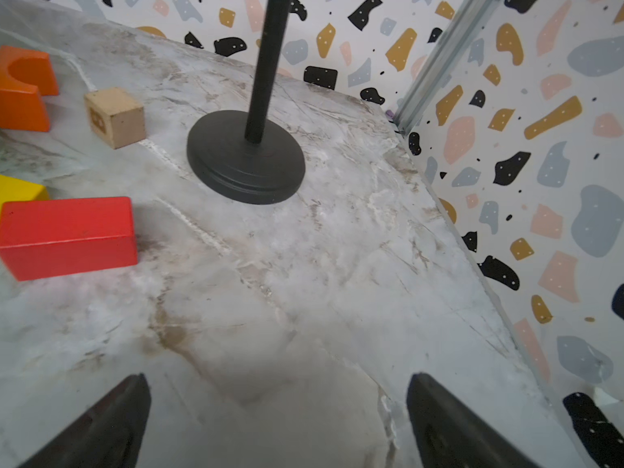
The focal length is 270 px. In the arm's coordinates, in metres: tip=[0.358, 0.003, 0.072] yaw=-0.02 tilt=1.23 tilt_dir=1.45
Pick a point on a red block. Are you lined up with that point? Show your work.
Red block: at (56, 237)
Going straight down, the gripper lands at: (248, 423)
Gap right in the image ≈ -0.109 m
Gap up in the image ≈ 0.062 m
Image right, in the arm's axes = (cos(yaw), sin(yaw)) = (cos(-0.02), sin(-0.02)) = (1.000, -0.020)
Image up, in the arm's axes = (-sin(yaw), cos(yaw)) = (0.020, 1.000)
Move = gap right × image right + gap up × image up = -0.109 × (1.000, -0.020) + 0.062 × (0.020, 1.000) = (-0.108, 0.064) m
Target = tip + move = (0.358, 0.003) + (-0.108, 0.064) = (0.250, 0.067) m
Length of the move = √((-0.108)² + 0.064²) = 0.126 m
Lined up (within 0.02 m)? 0.126 ≥ 0.02, so no
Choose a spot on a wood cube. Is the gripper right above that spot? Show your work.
Wood cube: at (116, 112)
Going straight down, the gripper lands at: (248, 423)
Gap right in the image ≈ -0.123 m
Gap up in the image ≈ 0.171 m
Image right, in the arm's axes = (cos(yaw), sin(yaw)) = (cos(-0.02), sin(-0.02)) = (1.000, -0.020)
Image up, in the arm's axes = (-sin(yaw), cos(yaw)) = (0.020, 1.000)
Move = gap right × image right + gap up × image up = -0.123 × (1.000, -0.020) + 0.171 × (0.020, 1.000) = (-0.120, 0.173) m
Target = tip + move = (0.358, 0.003) + (-0.120, 0.173) = (0.238, 0.176) m
Length of the move = √((-0.120)² + 0.173²) = 0.211 m
Lined up (within 0.02 m)? 0.211 ≥ 0.02, so no
